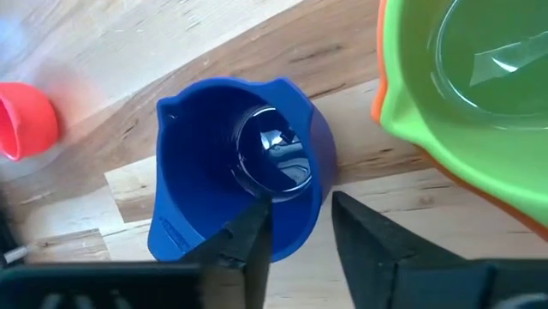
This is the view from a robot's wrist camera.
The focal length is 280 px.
camera to the spot at pixel (479, 231) distance pls
I need it in centimeters.
~12.0 cm

Which is closer: the spot at pixel (19, 206), the spot at pixel (97, 53)?
the spot at pixel (97, 53)

The spot at pixel (489, 18) or the spot at pixel (292, 37), farther from camera?
the spot at pixel (292, 37)

Please give distance of the spot at pixel (299, 118) from the spot at pixel (292, 37). I need it in centimeters.
~6.3 cm

